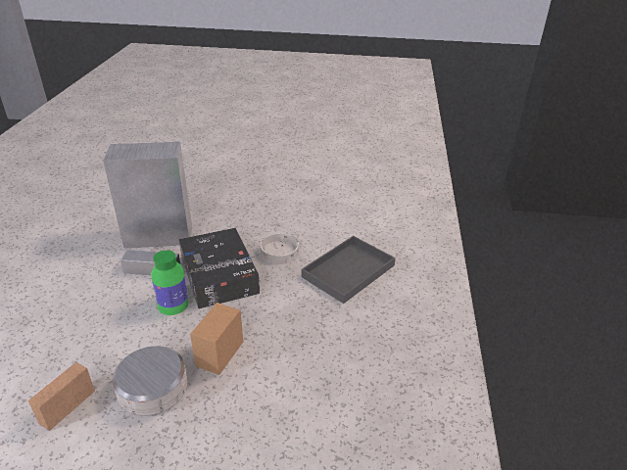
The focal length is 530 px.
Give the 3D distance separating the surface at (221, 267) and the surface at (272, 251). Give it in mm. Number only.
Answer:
122
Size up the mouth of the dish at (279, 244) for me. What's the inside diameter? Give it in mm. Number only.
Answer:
60
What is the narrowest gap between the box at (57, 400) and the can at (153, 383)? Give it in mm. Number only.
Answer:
28
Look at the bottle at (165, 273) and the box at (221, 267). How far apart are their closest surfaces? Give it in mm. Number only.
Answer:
10
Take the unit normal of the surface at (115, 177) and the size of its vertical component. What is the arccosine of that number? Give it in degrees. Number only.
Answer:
90
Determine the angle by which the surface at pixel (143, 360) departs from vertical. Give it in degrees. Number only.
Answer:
90
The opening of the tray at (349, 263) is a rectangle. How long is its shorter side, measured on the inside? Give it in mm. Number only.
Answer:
83
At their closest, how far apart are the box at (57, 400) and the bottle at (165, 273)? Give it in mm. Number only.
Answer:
145
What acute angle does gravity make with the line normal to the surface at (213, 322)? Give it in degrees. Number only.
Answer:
0
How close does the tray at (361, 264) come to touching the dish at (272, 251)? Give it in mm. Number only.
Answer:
38
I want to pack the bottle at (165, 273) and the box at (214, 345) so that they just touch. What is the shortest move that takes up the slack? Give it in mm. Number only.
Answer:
76
